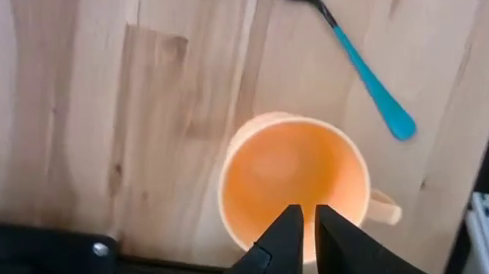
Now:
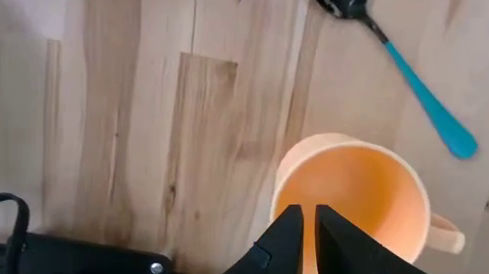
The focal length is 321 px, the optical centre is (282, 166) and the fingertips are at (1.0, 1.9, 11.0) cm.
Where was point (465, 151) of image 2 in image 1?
[405, 133]
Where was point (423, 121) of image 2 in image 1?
[368, 103]
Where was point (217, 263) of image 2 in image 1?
[166, 243]
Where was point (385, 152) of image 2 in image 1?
[330, 128]
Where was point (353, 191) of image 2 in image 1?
[300, 168]
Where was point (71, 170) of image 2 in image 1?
[0, 148]
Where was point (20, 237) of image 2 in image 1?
out of view
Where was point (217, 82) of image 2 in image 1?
[166, 58]
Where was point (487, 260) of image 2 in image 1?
[420, 233]
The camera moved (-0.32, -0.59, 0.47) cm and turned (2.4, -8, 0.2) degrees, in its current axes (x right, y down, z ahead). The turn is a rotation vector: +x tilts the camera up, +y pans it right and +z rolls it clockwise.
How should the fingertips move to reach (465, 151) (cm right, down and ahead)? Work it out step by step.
In image 1: (405, 133)
Lens distortion: small
Without the rotation = (405, 133) rotated by (-2.4, 8, -0.2) degrees = (459, 144)
Parallax in y = 144 - 151 = -7 px, too small to triangulate
Depth by eye ~ 25.7 cm
Right of the camera = (x - centre x) * depth / focal length = (465 - 282) * 25.7 / 321 = 14.7 cm
Down from the camera = (y - centre y) * depth / focal length = (151 - 166) * 25.7 / 321 = -1.2 cm
Offset = (right, down, depth) - fingertips = (14.7, -1.2, 25.7) - (1.0, 1.9, 11.0) = (13.7, -3.1, 14.7) cm
Between the fingers? no
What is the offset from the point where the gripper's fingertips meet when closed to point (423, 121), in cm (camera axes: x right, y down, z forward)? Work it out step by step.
In image 1: (368, 103)
Lens distortion: small
Without the rotation = (368, 103) rotated by (-2.4, 8, -0.2) degrees = (417, 114)
Parallax in y = 114 - 121 = -7 px, too small to triangulate
Depth by eye ~ 25.4 cm
Right of the camera = (x - centre x) * depth / focal length = (423 - 282) * 25.4 / 321 = 11.2 cm
Down from the camera = (y - centre y) * depth / focal length = (121 - 166) * 25.4 / 321 = -3.6 cm
Offset = (right, down, depth) - fingertips = (11.2, -3.6, 25.4) - (1.0, 1.9, 11.0) = (10.2, -5.5, 14.4) cm
Between the fingers? no
